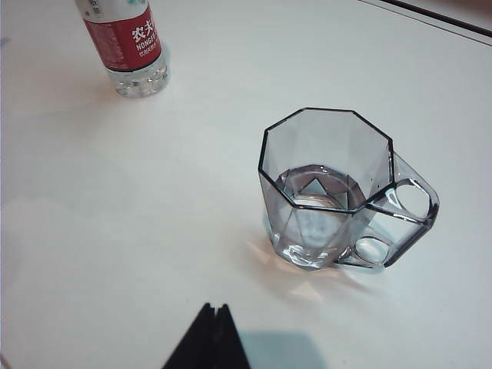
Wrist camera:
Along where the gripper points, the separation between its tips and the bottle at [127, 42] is 29.2 centimeters.
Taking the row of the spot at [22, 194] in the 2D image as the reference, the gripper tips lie below it.
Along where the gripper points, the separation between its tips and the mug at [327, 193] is 18.2 centimeters.
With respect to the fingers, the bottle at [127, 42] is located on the left.
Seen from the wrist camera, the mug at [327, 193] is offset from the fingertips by 6.9 centimeters right.
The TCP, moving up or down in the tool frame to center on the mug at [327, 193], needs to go 7.7 centimeters down.
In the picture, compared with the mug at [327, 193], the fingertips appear lower.
